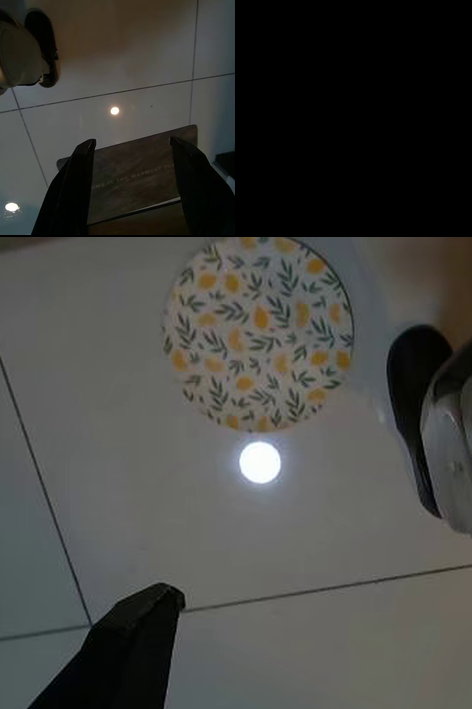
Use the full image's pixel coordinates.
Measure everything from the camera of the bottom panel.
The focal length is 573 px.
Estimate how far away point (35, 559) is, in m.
0.676
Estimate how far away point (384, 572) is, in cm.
66.9
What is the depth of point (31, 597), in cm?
69.1
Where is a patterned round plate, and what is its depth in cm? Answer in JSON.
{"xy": [261, 331], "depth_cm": 59.0}
